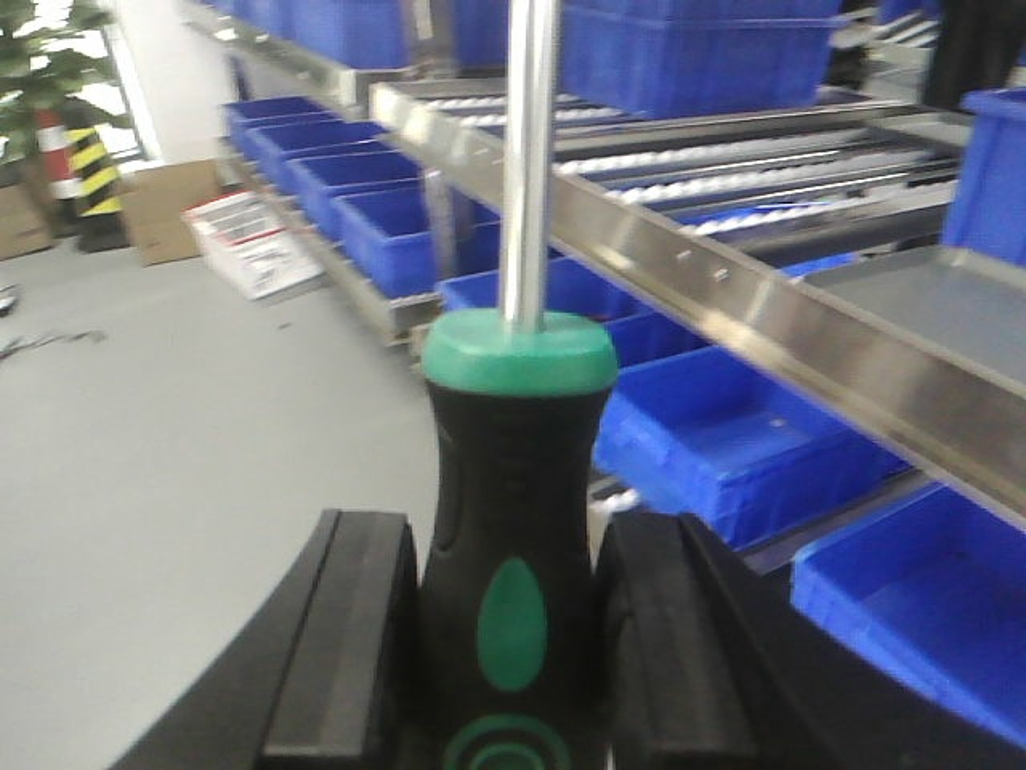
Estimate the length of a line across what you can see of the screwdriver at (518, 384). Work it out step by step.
True size ≈ 2.5 cm
Opposite edges: (428, 384), (611, 386)
Size in the image = √((611 - 428)² + (386 - 384)²) = 183 px
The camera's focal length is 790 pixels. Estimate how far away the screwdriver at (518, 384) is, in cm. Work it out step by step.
Distance = focal length · true size / size in the image = 790 · 2.5 / 183 = 10.8 cm
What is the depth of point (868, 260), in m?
0.790
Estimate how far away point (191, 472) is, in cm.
202.7
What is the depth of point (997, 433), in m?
0.575
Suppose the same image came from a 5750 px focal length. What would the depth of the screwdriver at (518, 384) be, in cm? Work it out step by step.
Distance = focal length · true size / size in the image = 5750 · 2.5 / 183 = 78.6 cm
